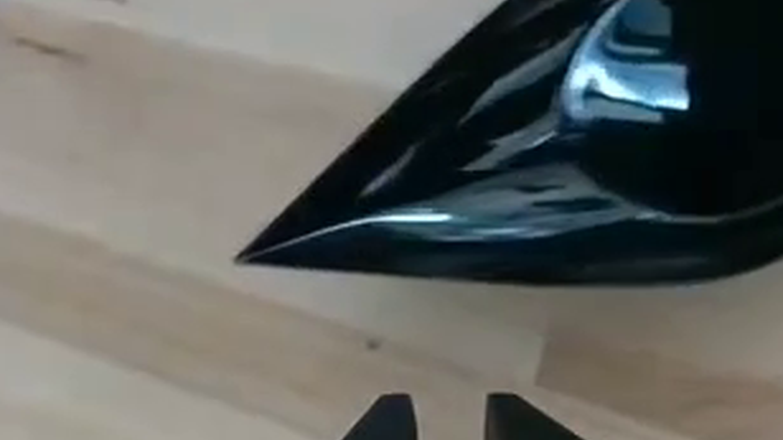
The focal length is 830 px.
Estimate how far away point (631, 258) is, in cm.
11.6
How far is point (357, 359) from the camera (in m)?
0.156
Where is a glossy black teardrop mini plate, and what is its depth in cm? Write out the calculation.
Pixel: (672, 113)
Edge pixels: (502, 8), (698, 278)
Apparent size = sqrt((698 - 502)^2 + (278 - 8)^2) = 334 px
True size: about 4.6 cm
Depth = focal length * true size / apparent size = 830 * 4.6 / 334 = 11.4 cm
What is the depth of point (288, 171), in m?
0.150
